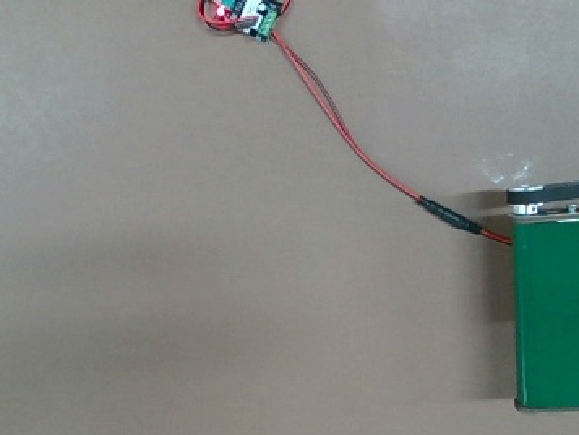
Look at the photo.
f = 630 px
Prompt: The spot at pixel 451,65 is how far from the camera?
Response: Its depth is about 531 mm.

Prompt: Calculate the distance from the spot at pixel 375,145 to the spot at pixel 403,356.
Response: roughly 192 mm

Prompt: Checking: how far is the spot at pixel 403,356 from my camera right now?
Response: The depth is 572 mm.

Prompt: How far off is the spot at pixel 257,193 from whoever took this picture?
Response: 558 mm.

Prompt: Estimate the camera's range to the spot at pixel 375,145.
Response: It's 545 mm away.

